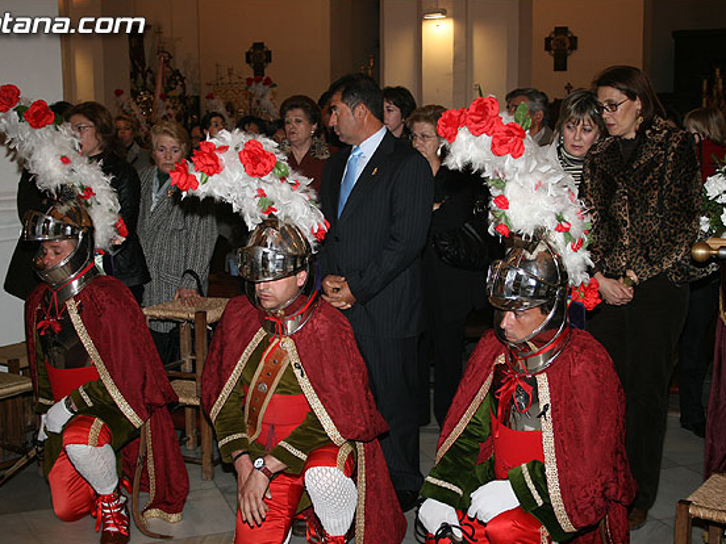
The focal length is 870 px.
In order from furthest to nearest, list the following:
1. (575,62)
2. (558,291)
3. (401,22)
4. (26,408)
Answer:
(575,62) > (401,22) > (26,408) > (558,291)

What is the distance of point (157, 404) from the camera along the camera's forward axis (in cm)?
398

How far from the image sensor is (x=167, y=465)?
13.6ft

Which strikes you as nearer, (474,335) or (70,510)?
(70,510)

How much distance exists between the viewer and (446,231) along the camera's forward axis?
4727mm

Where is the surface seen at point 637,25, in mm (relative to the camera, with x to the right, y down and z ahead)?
(4878, -4386, 15382)

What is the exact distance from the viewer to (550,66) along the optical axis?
1557 centimetres

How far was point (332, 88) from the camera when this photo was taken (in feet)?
13.7

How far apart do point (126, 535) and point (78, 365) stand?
80cm

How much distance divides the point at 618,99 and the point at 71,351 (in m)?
2.67

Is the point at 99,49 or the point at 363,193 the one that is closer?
the point at 363,193

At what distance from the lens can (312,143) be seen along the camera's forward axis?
655 cm

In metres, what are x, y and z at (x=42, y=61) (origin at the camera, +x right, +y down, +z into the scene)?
(-2.13, -1.41, 5.81)

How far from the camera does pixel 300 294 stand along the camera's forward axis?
346 cm

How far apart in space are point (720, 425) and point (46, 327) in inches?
120

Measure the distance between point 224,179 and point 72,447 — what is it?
1.36 m

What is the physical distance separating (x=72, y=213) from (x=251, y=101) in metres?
9.17

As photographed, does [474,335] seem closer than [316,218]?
No

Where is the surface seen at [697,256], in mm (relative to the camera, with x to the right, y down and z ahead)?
(1335, -60, 3438)

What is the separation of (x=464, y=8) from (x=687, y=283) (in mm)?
7061

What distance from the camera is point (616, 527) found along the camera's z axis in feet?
10.0

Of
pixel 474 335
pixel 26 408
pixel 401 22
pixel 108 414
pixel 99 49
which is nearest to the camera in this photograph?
pixel 108 414

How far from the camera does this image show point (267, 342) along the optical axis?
3495mm
